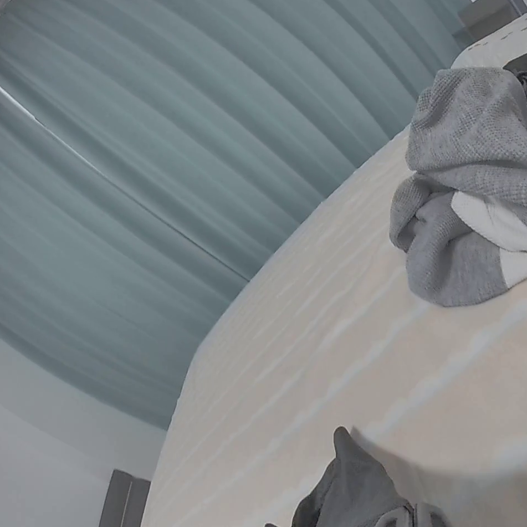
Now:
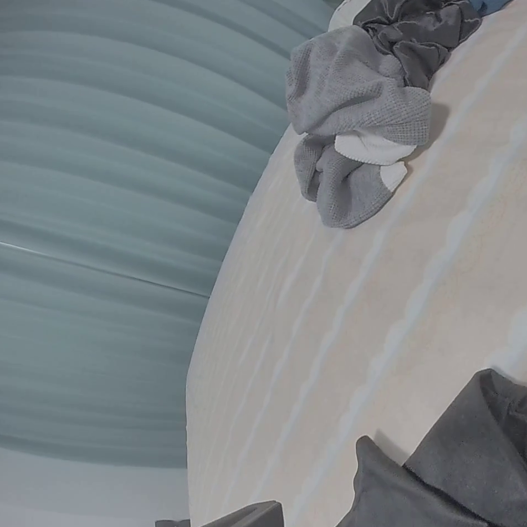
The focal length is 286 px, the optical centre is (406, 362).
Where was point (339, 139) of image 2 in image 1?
[460, 196]
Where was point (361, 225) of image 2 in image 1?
[456, 309]
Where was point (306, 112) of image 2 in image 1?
[431, 149]
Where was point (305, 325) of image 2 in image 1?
[348, 392]
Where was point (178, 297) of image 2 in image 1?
[217, 268]
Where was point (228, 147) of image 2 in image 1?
[317, 145]
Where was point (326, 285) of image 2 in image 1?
[390, 361]
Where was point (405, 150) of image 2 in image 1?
out of view
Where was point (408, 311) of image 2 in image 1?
[497, 462]
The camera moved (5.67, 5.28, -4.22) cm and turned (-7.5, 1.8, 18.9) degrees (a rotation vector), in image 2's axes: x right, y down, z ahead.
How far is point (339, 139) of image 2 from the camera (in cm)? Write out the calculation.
Match in image 1: (460, 196)
Lens distortion: too large to triangulate
Depth by eye ≈ 24.6 cm
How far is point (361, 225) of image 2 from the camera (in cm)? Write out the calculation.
Match in image 1: (456, 309)
Lens distortion: too large to triangulate
Depth by eye ≈ 26.2 cm
